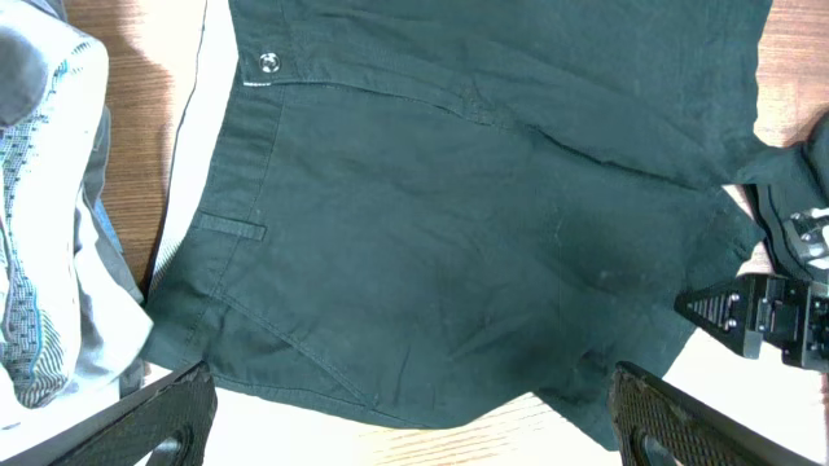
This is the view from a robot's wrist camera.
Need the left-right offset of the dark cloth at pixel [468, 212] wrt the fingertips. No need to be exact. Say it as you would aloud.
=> Forty-five millimetres to the right
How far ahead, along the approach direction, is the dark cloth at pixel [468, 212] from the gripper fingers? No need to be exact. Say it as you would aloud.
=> Two hundred fifty-six millimetres
